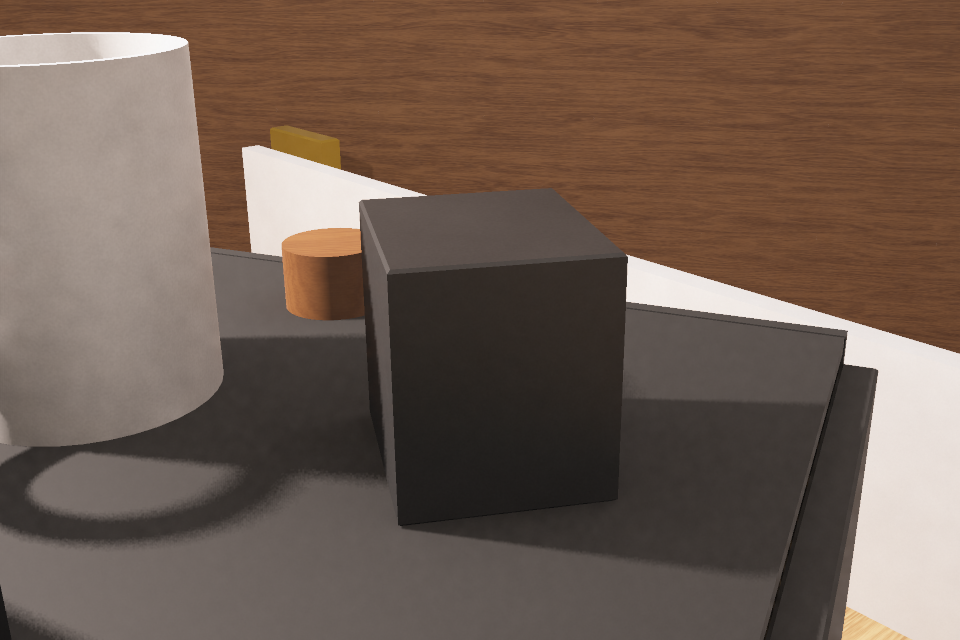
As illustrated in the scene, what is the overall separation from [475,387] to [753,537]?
2.86 inches

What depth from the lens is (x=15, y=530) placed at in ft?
0.813

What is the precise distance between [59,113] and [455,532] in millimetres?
140

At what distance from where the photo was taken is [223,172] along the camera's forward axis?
253.1 centimetres

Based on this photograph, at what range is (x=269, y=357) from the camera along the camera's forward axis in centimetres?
34.3

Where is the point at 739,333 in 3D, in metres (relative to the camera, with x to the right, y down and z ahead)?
(0.088, 0.005, 0.358)

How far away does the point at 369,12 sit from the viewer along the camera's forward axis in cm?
232.0

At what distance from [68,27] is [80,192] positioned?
246.8cm

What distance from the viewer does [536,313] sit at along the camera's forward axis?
0.235 metres

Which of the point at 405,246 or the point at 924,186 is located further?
the point at 924,186

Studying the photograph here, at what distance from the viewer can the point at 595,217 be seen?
237.8 centimetres

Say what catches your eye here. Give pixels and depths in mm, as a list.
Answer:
- cylinder [324, 274]: 367 mm

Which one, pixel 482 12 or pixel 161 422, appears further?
pixel 482 12

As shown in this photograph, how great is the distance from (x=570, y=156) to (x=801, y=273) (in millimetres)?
570

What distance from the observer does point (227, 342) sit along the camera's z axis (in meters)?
0.355

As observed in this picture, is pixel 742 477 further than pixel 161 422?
No

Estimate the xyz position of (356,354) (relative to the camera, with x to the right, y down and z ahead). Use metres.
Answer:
(-0.040, 0.011, 0.344)

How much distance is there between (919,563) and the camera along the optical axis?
2.062 ft
